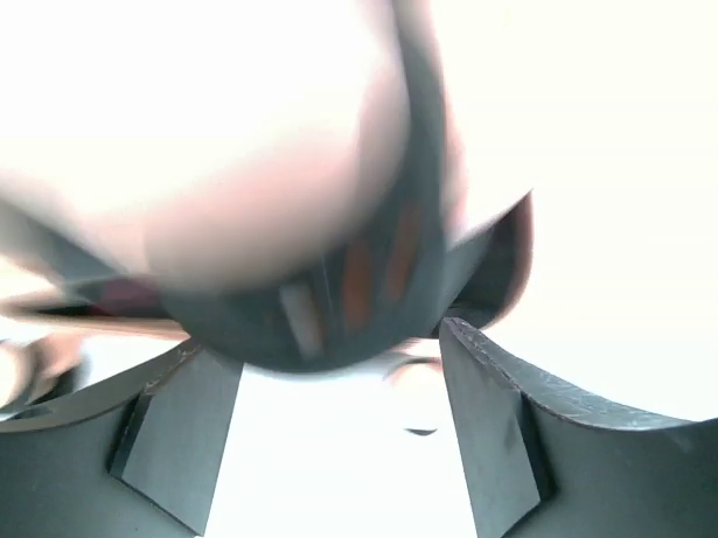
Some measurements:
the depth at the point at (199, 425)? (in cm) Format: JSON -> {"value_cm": 10.7}
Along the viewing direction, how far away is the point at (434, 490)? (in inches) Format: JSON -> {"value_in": 13.5}
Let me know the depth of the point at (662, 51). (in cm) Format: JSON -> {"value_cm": 49.8}
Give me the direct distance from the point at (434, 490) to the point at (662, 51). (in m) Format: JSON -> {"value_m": 0.514}
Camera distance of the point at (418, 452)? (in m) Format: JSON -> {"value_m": 0.352}
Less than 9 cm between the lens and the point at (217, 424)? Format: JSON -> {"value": false}
